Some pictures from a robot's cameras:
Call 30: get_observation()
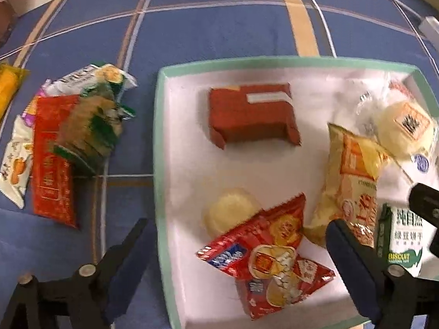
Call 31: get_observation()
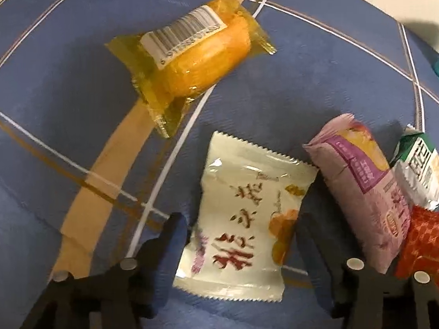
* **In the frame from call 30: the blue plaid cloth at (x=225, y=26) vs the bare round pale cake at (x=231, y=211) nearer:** the bare round pale cake
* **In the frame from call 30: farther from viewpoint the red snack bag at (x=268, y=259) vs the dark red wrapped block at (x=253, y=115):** the dark red wrapped block
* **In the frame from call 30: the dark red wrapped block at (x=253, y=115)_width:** 47 mm
